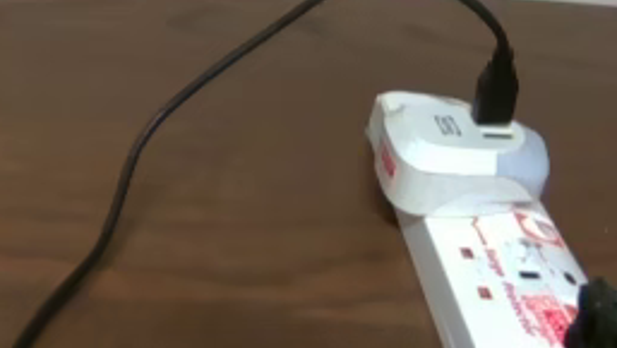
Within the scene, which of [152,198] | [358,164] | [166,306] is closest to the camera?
[166,306]

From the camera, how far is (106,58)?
466 mm

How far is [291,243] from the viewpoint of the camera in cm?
36.5

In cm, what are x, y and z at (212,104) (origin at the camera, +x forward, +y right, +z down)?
(44.6, -5.6, -4.0)

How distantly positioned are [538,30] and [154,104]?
31.6 centimetres

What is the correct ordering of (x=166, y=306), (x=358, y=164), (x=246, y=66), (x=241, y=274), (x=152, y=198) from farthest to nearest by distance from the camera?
(x=246, y=66) → (x=358, y=164) → (x=152, y=198) → (x=241, y=274) → (x=166, y=306)

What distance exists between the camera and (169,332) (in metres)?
0.31

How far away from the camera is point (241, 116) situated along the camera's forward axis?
1.450 feet

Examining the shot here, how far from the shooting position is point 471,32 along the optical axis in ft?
1.89

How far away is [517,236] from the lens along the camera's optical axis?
1.140ft

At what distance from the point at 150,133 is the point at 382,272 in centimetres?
13.3

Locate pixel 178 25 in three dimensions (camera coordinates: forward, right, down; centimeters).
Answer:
(51.7, -8.8, -10.1)

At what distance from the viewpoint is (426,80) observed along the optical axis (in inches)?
19.97

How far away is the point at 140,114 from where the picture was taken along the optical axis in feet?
1.39

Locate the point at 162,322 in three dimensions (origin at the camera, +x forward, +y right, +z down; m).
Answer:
(0.313, -0.059, 0.059)

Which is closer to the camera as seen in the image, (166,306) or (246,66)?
(166,306)

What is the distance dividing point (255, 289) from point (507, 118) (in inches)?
5.27

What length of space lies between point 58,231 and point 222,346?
0.302 ft

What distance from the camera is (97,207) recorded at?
35.8 centimetres

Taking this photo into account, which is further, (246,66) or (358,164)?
(246,66)

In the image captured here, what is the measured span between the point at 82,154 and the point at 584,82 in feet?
1.11

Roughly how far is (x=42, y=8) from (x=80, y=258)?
24.4cm
